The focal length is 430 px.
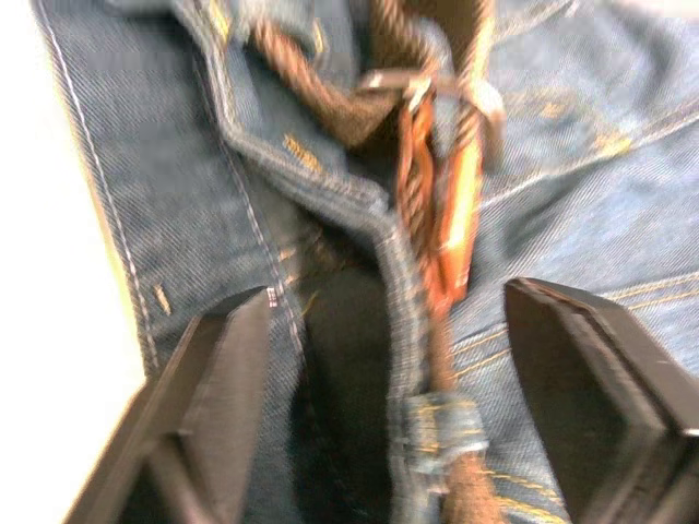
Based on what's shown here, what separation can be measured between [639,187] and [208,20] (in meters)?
0.158

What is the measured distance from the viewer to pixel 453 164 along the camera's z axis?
0.337 feet

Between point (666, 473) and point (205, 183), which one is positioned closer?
point (666, 473)

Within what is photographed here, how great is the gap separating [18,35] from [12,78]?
0.014 m

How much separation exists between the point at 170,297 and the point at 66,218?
0.032m

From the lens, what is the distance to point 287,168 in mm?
118

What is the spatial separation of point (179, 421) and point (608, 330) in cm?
6.4

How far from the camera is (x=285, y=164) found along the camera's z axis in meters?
0.118

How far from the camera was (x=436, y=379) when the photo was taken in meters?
0.089

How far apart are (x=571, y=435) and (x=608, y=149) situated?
0.442 feet

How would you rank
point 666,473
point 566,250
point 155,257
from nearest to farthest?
point 666,473, point 155,257, point 566,250

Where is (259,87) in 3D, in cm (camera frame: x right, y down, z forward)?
(-2.8, -5.0, 12.7)

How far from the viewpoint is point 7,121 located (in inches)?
4.20

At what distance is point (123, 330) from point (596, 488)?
0.334ft

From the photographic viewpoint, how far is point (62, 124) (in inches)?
4.39

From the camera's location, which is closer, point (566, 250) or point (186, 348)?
point (186, 348)

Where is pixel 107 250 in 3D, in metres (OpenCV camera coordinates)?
(-0.062, -0.002, 0.107)

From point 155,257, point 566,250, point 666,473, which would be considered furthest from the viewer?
point 566,250

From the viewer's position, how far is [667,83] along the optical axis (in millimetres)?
182

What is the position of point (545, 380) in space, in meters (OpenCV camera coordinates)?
(0.035, 0.022, 0.077)

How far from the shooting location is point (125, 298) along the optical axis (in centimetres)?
10.6

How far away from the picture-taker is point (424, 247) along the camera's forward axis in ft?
0.327

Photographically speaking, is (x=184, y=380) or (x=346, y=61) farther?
(x=346, y=61)
